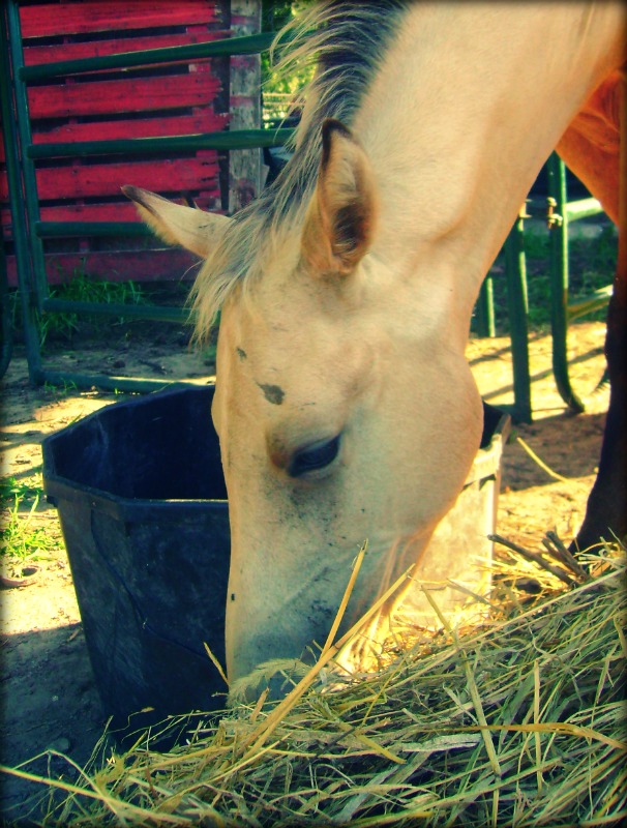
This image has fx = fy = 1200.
> How far away does the black plastic bucket at pixel column 180, row 543 sit from the point where this was shot, in metres? Just the number.
1.43
> In terms of depth, which comes first from the camera: pixel column 362, row 539 or pixel column 36, row 615?
pixel column 362, row 539
> Depth reading at pixel column 277, row 667, in metres? Just the number.
1.30
> From this vantage point, how far off is pixel column 400, row 417, in metres? Just the number.
1.34
> Measure how far the black plastic bucket at pixel column 180, row 543 and pixel column 36, row 615 are from each other. Use metres. Just the number.
0.39
